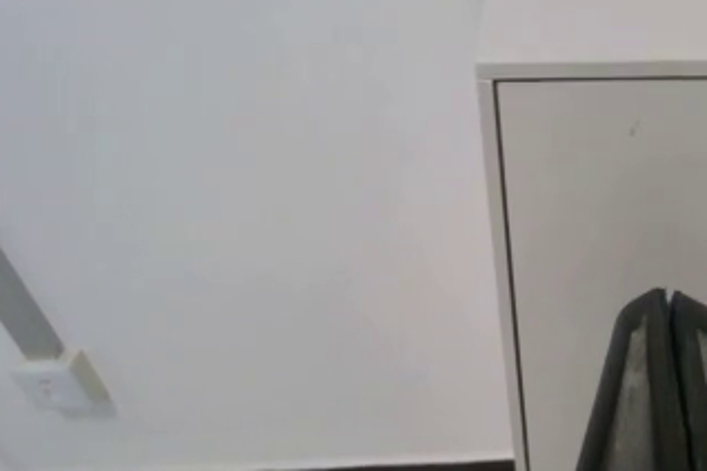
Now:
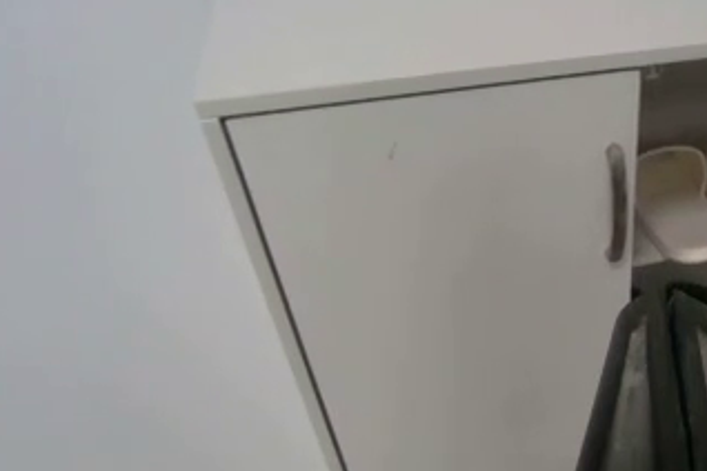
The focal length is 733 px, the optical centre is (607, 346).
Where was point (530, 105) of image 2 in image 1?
out of view
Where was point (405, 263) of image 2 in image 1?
[622, 237]
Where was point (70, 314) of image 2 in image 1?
[306, 242]
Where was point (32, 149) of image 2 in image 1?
[307, 94]
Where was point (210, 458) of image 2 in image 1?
[392, 392]
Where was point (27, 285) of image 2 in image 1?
[279, 212]
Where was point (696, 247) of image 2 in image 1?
out of view
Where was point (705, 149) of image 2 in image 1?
out of view
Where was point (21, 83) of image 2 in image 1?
[311, 36]
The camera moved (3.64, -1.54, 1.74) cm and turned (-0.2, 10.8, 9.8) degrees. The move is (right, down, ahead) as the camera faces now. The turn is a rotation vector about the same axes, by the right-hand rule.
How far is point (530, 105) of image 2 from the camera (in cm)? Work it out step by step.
Same point in image 1: out of view, so can't triangulate
Depth ≈ 45.7 cm
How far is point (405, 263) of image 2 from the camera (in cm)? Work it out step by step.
Same point in image 1: (622, 237)
Lens distortion: small
Without the rotation = (622, 237) rotated by (0.2, -10.8, -9.8) degrees = (464, 244)
Disparity in x = 464 - 405 = 59 px
Pixels from centre = 464 - 607 = -143 px
Depth = (focal length · move right - pixels from centre · move ahead) / disparity = (733 · 3.64 - (-143) · 1.74) / 59 = (2668.12 - (-248.82)) / 59 = 2916.94 / 59 = 49.4 cm
